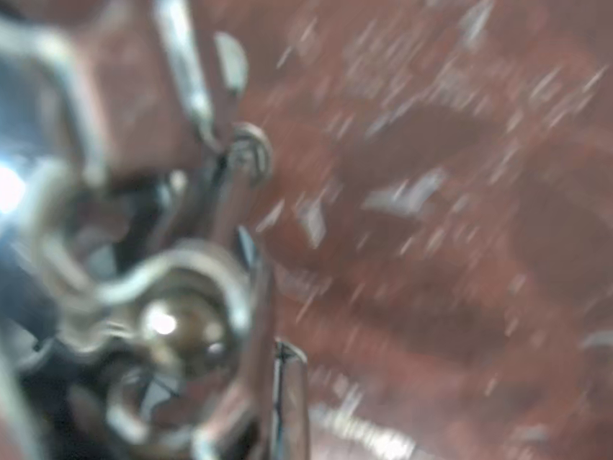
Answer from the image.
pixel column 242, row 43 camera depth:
11.2 cm.
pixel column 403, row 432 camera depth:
12.0 cm.
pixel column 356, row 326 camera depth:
11.7 cm.
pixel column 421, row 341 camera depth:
11.8 cm.
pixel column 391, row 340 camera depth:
11.8 cm.
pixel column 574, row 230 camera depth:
11.8 cm.
